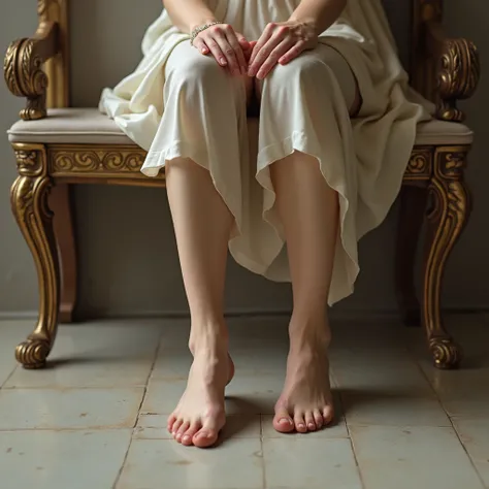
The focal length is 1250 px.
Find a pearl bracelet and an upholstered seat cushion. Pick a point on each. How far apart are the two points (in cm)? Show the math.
Pearl bracelet: pixel (200, 30), depth ≈ 204.4 cm
Upholstered seat cushion: pixel (111, 133), depth ≈ 213.7 cm
Gap across the image ≈ 22.2 cm
Depth gap = 213.7 − 204.4 = 9.3 cm
Total distance = √(gap across the image² + depth gap²) = √(22.2² + 9.3²) = 24.1 cm
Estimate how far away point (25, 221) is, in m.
2.19
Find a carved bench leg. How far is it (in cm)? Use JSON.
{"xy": [38, 246], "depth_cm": 222.0}
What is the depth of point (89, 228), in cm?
257.2
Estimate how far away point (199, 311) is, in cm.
199.2
